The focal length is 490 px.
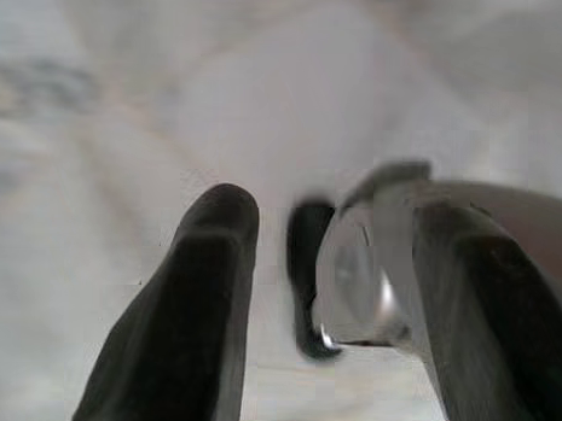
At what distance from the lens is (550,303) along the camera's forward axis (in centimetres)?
6.3

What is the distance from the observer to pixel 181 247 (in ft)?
0.246

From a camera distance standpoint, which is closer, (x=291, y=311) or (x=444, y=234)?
(x=444, y=234)

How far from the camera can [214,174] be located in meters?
0.605

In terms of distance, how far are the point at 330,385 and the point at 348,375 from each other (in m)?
0.025

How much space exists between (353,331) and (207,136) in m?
0.380

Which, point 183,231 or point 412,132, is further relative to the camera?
point 412,132

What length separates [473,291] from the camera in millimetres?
69

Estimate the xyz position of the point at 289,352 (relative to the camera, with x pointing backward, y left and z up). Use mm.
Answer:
(-612, -10, -174)

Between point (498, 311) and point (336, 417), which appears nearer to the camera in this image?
point (498, 311)

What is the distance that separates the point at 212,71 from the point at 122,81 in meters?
0.109

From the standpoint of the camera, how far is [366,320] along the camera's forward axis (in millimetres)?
255

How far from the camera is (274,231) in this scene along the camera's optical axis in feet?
1.997

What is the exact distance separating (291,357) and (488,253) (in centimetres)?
56.8

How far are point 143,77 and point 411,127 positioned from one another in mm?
332

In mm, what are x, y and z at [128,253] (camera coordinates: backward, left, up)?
(-612, 186, -52)

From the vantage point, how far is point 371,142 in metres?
0.594

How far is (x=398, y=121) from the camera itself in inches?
23.28

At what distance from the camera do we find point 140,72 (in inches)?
23.54

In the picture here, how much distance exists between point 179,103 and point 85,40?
138 mm

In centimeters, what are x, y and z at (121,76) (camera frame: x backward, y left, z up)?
(-59.9, 19.4, 16.4)
